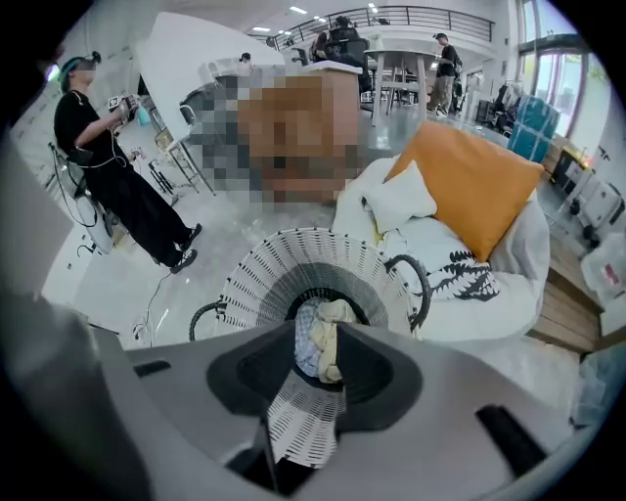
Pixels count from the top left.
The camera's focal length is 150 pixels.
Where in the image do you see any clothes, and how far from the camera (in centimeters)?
(x=328, y=324), 47.4 cm
